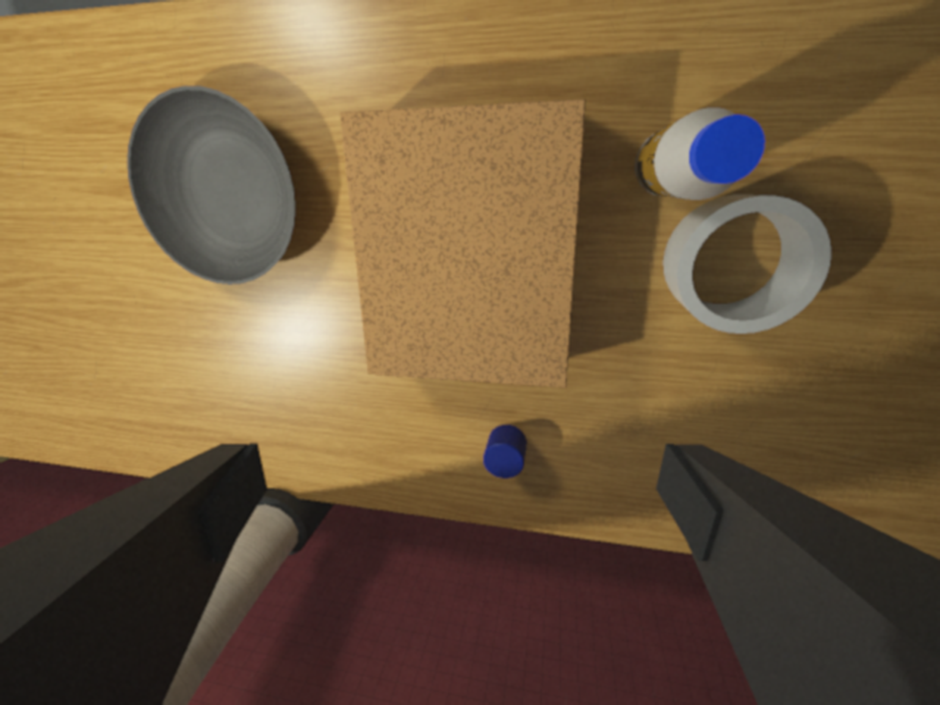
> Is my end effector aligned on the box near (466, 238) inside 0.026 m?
Yes
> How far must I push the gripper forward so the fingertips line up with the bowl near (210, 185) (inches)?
About 14.2 in
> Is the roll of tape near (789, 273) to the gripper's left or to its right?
Right
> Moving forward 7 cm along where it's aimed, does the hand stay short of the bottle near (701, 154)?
Yes
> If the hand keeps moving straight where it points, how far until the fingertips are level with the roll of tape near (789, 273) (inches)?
About 9.4 in
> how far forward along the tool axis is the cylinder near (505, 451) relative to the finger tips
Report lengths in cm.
About 25.8 cm
